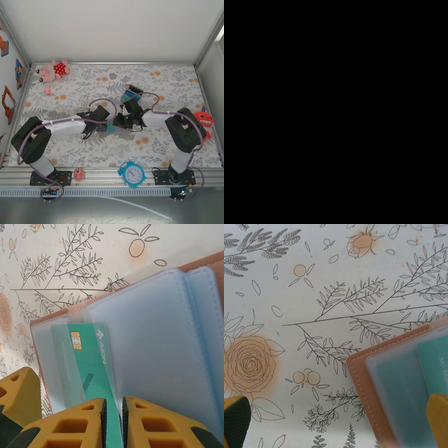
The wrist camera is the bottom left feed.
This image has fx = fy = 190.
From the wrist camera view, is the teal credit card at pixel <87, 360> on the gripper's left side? yes
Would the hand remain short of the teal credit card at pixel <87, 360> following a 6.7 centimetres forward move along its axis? no
